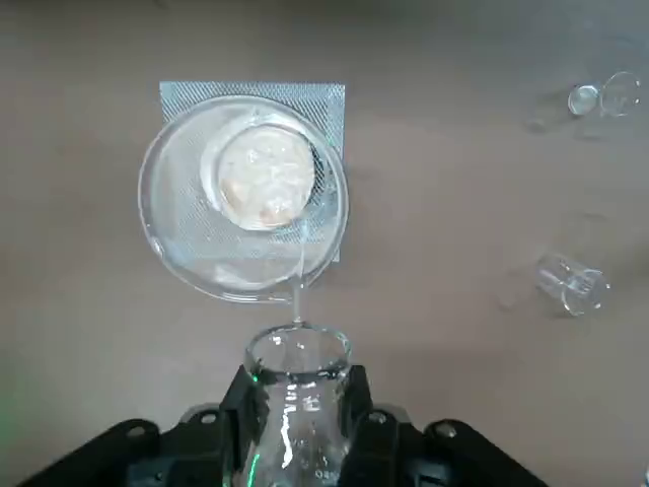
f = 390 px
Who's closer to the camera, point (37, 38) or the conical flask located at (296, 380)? Should be the conical flask located at (296, 380).
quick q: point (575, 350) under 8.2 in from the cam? no
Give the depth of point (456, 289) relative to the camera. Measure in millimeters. The camera is 458 mm from point (456, 289).
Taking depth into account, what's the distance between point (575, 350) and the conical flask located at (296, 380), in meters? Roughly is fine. approx 0.49 m
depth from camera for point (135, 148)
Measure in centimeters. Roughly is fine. Its depth is about 40 cm.
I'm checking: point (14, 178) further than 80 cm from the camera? no
